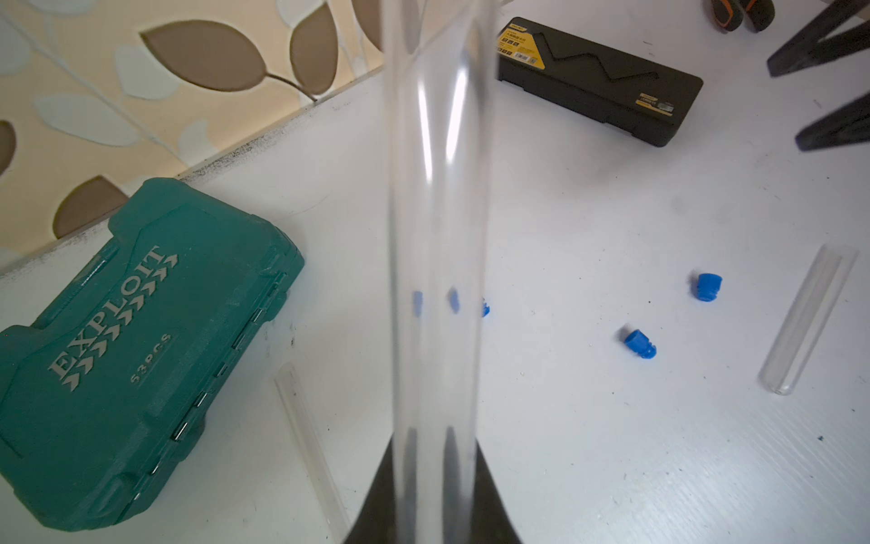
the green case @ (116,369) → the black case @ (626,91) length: 545mm
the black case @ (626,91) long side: 224mm
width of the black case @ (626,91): 89mm
